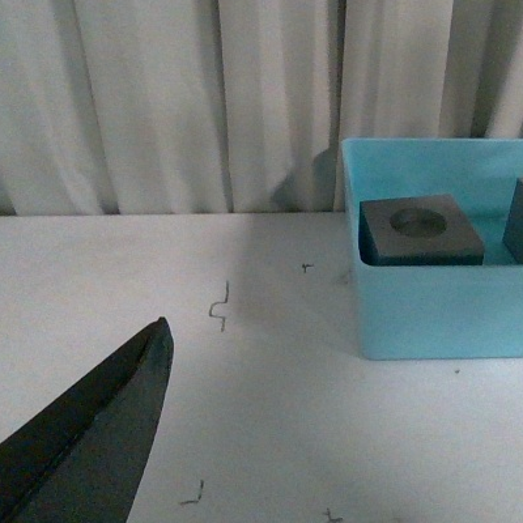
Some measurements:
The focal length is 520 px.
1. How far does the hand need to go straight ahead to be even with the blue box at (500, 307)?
I'd say 9.1 inches.
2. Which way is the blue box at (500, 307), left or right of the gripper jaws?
Right!
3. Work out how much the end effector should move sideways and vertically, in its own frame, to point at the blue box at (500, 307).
Move the gripper 4.9 inches to the right and 7.5 inches down.
